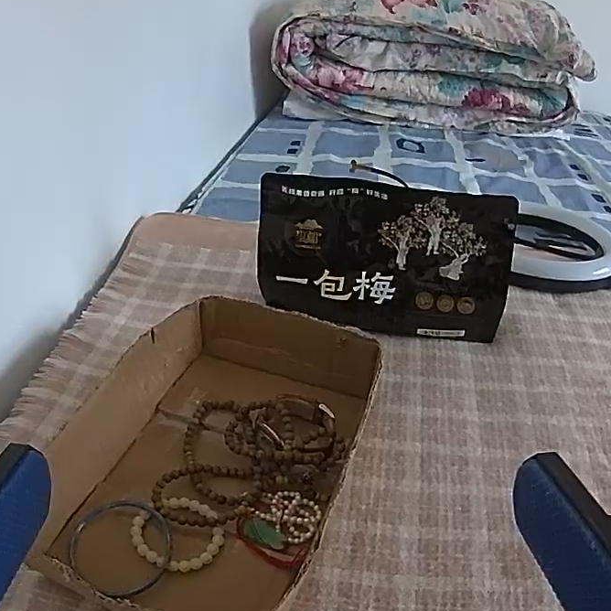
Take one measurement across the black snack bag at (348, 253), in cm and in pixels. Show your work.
Real span ≈ 23.6 cm
Edges: (258, 243), (509, 271)
Span in the image = √((509 - 258)² + (271 - 243)²) = 253 px
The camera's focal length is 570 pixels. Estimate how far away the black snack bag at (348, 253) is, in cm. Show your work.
Distance = focal length × real span / span in the image = 570 × 23.6 / 253 = 53.2 cm
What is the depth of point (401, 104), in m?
1.216
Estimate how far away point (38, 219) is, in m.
0.502
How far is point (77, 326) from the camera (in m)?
0.539
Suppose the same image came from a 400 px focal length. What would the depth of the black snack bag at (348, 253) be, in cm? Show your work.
Distance = focal length × real span / span in the image = 400 × 23.6 / 253 = 37.3 cm
